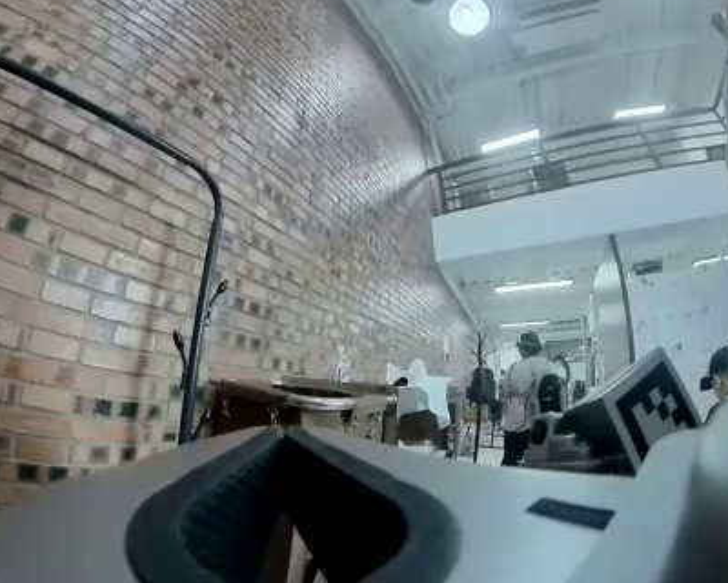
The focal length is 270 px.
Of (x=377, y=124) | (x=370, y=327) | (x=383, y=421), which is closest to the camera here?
(x=383, y=421)

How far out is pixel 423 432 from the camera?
1.18m

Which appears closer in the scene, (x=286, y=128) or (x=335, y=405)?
(x=335, y=405)

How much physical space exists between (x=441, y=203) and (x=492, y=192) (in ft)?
2.52

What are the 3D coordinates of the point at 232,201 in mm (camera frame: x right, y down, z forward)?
(-447, -321, 856)

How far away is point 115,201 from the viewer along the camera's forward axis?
0.50 metres

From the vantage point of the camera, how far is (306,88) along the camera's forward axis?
141.0 cm

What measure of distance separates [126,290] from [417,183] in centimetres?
342.5

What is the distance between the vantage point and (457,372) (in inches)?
175.92

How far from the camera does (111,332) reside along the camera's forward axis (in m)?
0.48

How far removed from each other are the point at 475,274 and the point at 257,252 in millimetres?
3852

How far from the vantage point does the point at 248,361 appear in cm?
85.7

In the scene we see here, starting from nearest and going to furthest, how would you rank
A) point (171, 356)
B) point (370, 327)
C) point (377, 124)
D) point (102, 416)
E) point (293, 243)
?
1. point (102, 416)
2. point (171, 356)
3. point (293, 243)
4. point (370, 327)
5. point (377, 124)

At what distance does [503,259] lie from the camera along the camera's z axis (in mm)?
3705

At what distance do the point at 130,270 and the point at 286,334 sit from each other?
24.62 inches

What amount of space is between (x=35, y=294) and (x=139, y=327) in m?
0.27

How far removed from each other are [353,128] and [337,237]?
1029mm

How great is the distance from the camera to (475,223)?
142.94 inches

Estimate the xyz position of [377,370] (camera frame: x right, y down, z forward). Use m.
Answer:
(0.098, 0.506, 1.773)

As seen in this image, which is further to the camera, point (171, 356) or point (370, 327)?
point (370, 327)

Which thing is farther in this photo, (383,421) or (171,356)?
(383,421)

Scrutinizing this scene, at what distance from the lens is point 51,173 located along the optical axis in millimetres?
348

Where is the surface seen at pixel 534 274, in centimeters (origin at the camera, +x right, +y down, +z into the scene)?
(277.5, -27.0, 440.2)
